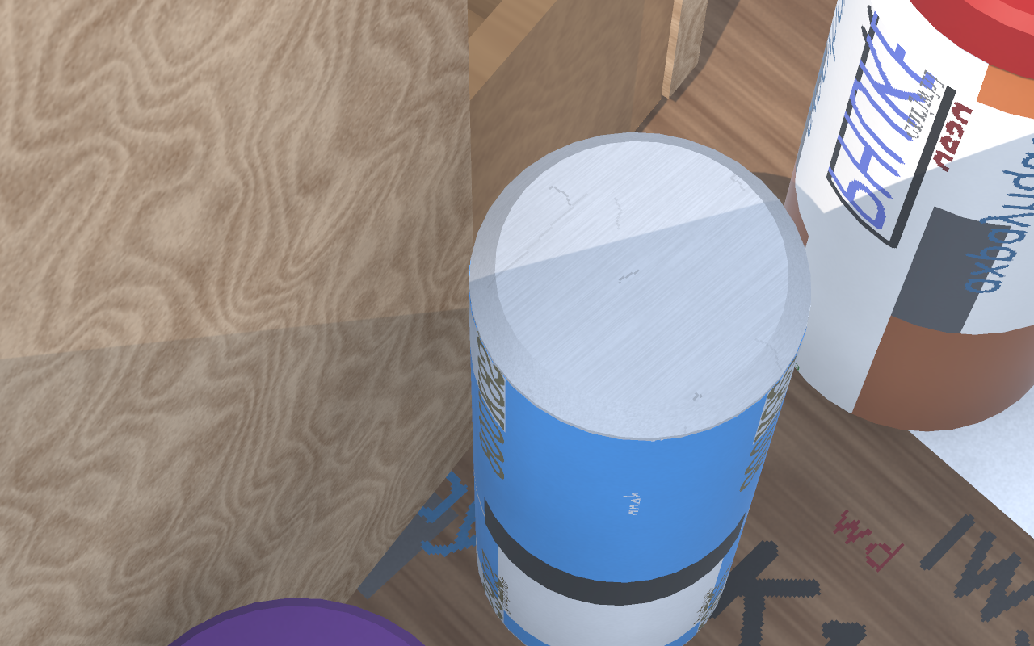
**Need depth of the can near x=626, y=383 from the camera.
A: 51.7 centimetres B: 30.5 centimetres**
B: 30.5 centimetres

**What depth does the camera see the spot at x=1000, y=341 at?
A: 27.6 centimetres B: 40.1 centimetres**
B: 40.1 centimetres

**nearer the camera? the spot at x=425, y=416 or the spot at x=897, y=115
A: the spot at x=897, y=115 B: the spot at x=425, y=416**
A: the spot at x=897, y=115

